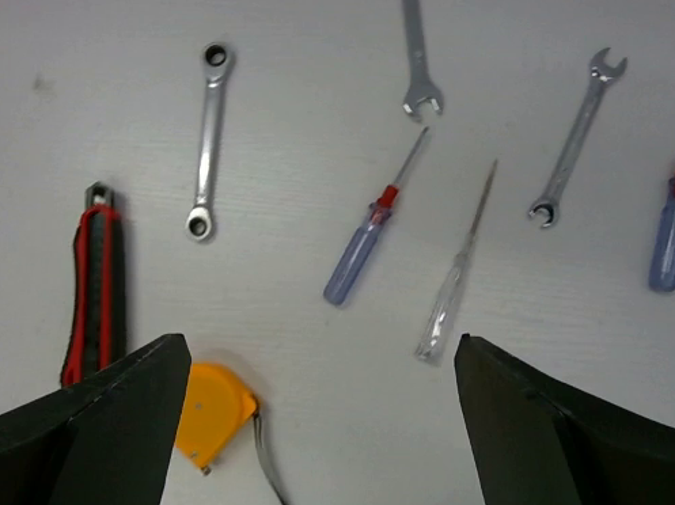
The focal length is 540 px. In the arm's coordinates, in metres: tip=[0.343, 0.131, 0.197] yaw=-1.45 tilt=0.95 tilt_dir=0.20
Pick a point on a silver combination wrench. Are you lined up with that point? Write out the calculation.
Silver combination wrench: pixel (577, 139)
Going straight down, the gripper lands at: (359, 331)
Error right in the picture ~ 0.138 m
Error up in the picture ~ 0.120 m
Picture right, in the arm's axes = (cos(yaw), sin(yaw)) = (cos(-1.45), sin(-1.45)) = (0.121, -0.993)
Picture up, in the arm's axes = (-sin(yaw), cos(yaw)) = (0.993, 0.121)
Move = error right * picture right + error up * picture up = 0.138 * (0.121, -0.993) + 0.120 * (0.993, 0.121) = (0.136, -0.123) m
New position = tip + move = (0.343, 0.131) + (0.136, -0.123) = (0.479, 0.008) m
Length of the move = sqrt(0.136**2 + (-0.123)**2) = 0.183 m
Lined up (within 0.02 m)? 0.183 >= 0.02, so no
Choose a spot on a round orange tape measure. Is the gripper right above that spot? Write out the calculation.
Round orange tape measure: pixel (216, 417)
Going straight down, the gripper lands at: (359, 331)
Error right in the picture ~ -0.088 m
Error up in the picture ~ -0.053 m
Picture right, in the arm's axes = (cos(yaw), sin(yaw)) = (cos(-1.45), sin(-1.45)) = (0.121, -0.993)
Picture up, in the arm's axes = (-sin(yaw), cos(yaw)) = (0.993, 0.121)
Move = error right * picture right + error up * picture up = -0.088 * (0.121, -0.993) + (-0.053) * (0.993, 0.121) = (-0.063, 0.081) m
New position = tip + move = (0.343, 0.131) + (-0.063, 0.081) = (0.280, 0.212) m
Length of the move = sqrt((-0.063)**2 + 0.081**2) = 0.103 m
Lined up (within 0.02 m)? 0.103 >= 0.02, so no
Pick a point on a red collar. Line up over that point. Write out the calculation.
Red collar: pixel (387, 198)
Going straight down, the gripper lands at: (359, 331)
Error right in the picture ~ 0.019 m
Error up in the picture ~ 0.083 m
Picture right, in the arm's axes = (cos(yaw), sin(yaw)) = (cos(-1.45), sin(-1.45)) = (0.121, -0.993)
Picture up, in the arm's axes = (-sin(yaw), cos(yaw)) = (0.993, 0.121)
Move = error right * picture right + error up * picture up = 0.019 * (0.121, -0.993) + 0.083 * (0.993, 0.121) = (0.085, -0.009) m
New position = tip + move = (0.343, 0.131) + (0.085, -0.009) = (0.428, 0.122) m
Length of the move = sqrt(0.085**2 + (-0.009)**2) = 0.085 m
Lined up to begin with (within 0.02 m)? 0.085 >= 0.02, so no
